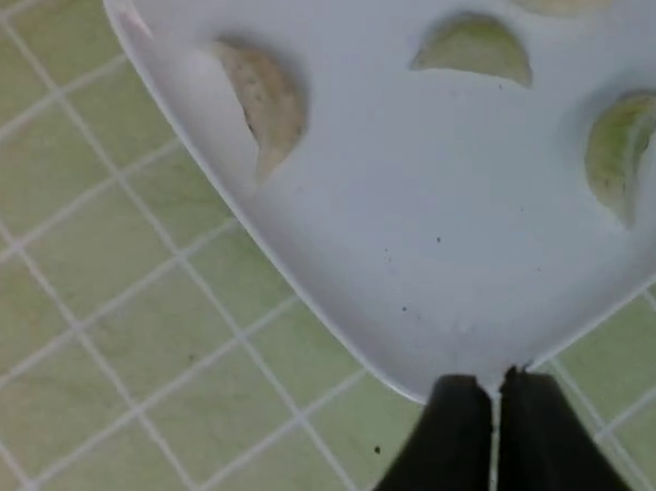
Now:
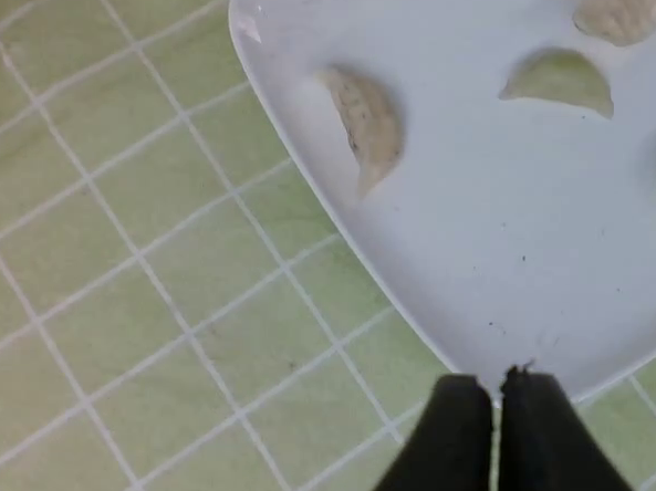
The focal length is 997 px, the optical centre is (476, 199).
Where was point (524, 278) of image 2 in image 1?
[439, 261]
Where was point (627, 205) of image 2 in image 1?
[546, 180]
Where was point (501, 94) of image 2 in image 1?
[411, 64]
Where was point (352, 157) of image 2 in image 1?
[249, 138]
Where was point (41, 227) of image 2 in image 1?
out of view
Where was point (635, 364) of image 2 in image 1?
[554, 352]
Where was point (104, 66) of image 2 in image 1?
out of view
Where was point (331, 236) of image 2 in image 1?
[229, 221]
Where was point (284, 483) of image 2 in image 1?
[188, 479]
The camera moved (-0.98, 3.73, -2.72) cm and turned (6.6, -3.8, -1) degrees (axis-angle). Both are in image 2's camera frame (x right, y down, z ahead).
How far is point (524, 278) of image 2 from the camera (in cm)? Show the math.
In image 1: (439, 261)
Lens distortion: small
Corrected for the turn = (439, 261) rotated by (-6.6, 3.8, 1) degrees = (503, 378)
Disparity in y = 378 − 278 = 100 px
Pixels from centre = 378 − 199 = 179 px
Depth = (focal length × move down − pixels from centre × move ahead) ÷ disparity = (997 × 3.73 − 179 × (-2.72)) ÷ 100 = (3718.81 − (-486.88)) ÷ 100 = 4205.69 ÷ 100 = 42.1 cm
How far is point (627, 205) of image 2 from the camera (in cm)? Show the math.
In image 1: (546, 180)
Lens distortion: small
Corrected for the turn = (546, 180) rotated by (-6.6, 3.8, 1) degrees = (613, 297)
Disparity in y = 297 − 205 = 92 px
Pixels from centre = 297 − 199 = 98 px
Depth = (focal length × move down − pixels from centre × move ahead) ÷ disparity = (997 × 3.73 − 98 × (-2.72)) ÷ 92 = (3718.81 − (-266.56)) ÷ 92 = 3985.37 ÷ 92 = 43.3 cm
